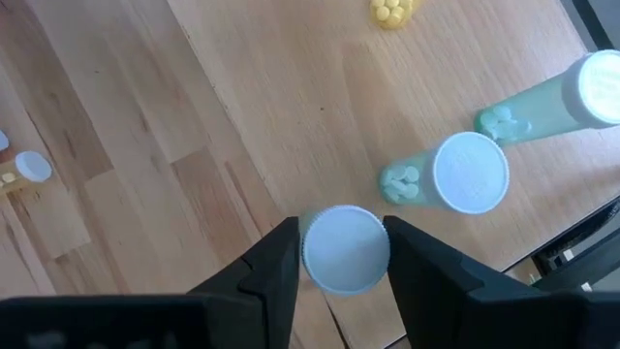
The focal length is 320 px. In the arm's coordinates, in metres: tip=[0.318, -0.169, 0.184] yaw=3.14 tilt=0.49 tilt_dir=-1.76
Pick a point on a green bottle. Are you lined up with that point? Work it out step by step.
Green bottle: pixel (346, 250)
Going straight down, the gripper lands at: (346, 227)
Gap right in the image ≈ -0.004 m
Gap up in the image ≈ -0.006 m
Image right, in the arm's axes = (cos(yaw), sin(yaw)) = (cos(3.14), sin(3.14)) = (-1.000, 0.002)
Image up, in the arm's axes = (-sin(yaw), cos(yaw)) = (-0.002, -1.000)
Move = gap right × image right + gap up × image up = -0.004 × (-1.000, 0.002) + (-0.006) × (-0.002, -1.000) = (0.004, 0.006) m
New position = tip + move = (0.318, -0.169) + (0.004, 0.006) = (0.322, -0.163) m
Length of the move = √(0.004² + 0.006²) = 0.007 m
Lined up (within 0.02 m)? 0.007 < 0.02, so yes
